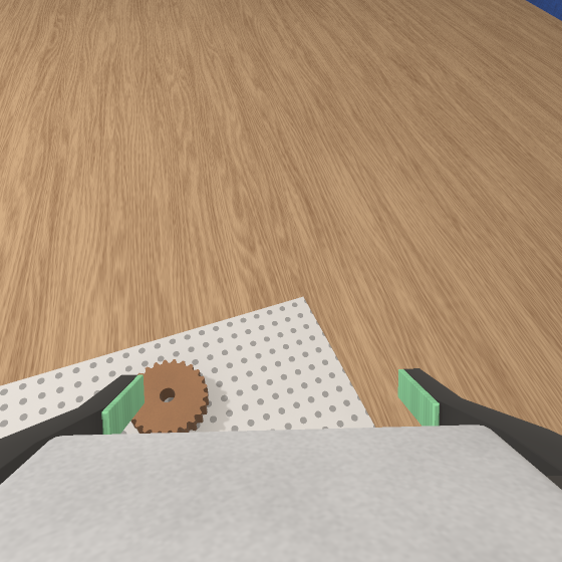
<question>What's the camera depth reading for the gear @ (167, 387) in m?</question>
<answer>roughly 0.221 meters</answer>
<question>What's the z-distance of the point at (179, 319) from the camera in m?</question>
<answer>roughly 0.267 meters</answer>
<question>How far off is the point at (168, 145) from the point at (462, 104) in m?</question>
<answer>roughly 0.360 meters</answer>
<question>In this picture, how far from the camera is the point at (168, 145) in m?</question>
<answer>roughly 0.392 meters</answer>
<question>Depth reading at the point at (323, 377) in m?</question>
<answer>roughly 0.247 meters</answer>
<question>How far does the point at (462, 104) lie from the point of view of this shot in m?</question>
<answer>roughly 0.495 meters</answer>
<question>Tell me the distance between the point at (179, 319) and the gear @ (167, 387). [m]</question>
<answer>roughly 0.056 meters</answer>
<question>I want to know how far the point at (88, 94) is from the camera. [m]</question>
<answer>roughly 0.440 meters</answer>
